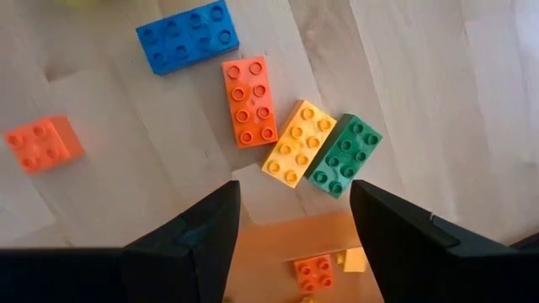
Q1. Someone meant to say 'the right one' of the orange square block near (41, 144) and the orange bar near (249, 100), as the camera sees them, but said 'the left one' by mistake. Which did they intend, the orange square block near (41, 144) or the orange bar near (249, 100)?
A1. the orange bar

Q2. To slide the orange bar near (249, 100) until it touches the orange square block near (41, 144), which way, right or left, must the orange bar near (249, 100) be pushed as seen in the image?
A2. left

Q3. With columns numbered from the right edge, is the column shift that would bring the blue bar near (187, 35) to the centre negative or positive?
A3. negative

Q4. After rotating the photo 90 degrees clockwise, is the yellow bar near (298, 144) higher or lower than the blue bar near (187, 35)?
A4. lower

